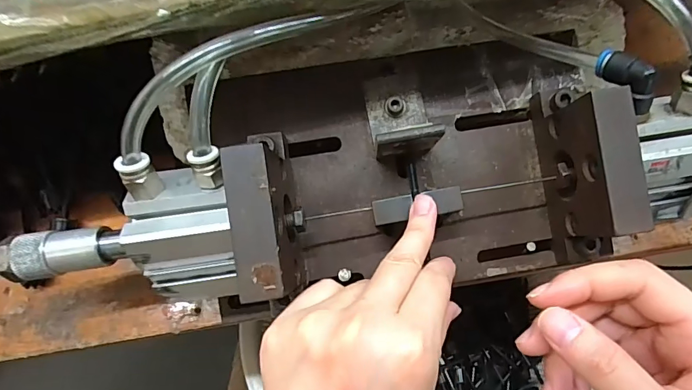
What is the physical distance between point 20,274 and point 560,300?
25.9 cm

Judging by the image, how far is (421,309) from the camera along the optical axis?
163 mm

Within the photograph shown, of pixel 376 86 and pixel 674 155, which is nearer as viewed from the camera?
pixel 674 155

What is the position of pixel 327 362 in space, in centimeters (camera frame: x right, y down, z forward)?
(-0.6, 6.1, 15.2)

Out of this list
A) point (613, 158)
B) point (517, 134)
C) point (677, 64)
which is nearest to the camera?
point (613, 158)

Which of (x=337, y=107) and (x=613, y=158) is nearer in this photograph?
(x=613, y=158)

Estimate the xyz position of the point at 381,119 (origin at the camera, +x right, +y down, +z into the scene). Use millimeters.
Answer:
(23, -46, 260)

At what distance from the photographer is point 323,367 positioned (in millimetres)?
153

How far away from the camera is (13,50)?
0.20m

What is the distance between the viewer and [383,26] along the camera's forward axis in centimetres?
28.5

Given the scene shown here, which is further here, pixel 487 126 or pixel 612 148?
pixel 487 126

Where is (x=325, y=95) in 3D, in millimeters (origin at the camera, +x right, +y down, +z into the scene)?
(-11, -62, 271)

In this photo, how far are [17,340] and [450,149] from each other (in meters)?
0.30

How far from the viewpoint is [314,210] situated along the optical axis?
263 millimetres

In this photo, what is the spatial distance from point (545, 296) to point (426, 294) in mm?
51

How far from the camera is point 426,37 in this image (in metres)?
0.28

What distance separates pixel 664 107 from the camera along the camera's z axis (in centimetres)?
20.8

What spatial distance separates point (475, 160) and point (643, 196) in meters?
0.10

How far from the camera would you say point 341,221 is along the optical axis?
26.2cm

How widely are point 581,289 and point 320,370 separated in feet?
0.36

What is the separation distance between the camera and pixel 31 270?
0.755 feet

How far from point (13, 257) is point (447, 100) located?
0.25 metres

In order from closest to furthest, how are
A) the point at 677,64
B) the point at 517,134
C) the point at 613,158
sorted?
the point at 613,158 < the point at 517,134 < the point at 677,64
